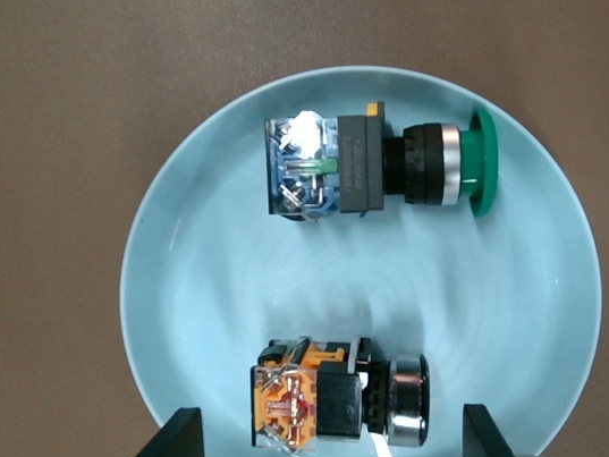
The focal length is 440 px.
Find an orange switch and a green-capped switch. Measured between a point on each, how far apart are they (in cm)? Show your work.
Orange switch: at (338, 394), depth ≈ 16.3 cm
Green-capped switch: at (371, 164), depth ≈ 15.0 cm
Offset across the image ≈ 8.3 cm
Depth offset = 16.3 - 15.0 = 1.3 cm
Straight-line distance = sqrt(offset across the image^2 + depth offset^2) = sqrt(8.3^2 + 1.3^2) = 8.4 cm
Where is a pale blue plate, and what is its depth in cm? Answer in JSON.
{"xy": [200, 256], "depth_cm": 18.3}
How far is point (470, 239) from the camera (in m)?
0.18
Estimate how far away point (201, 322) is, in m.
0.19
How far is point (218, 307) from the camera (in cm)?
18.8
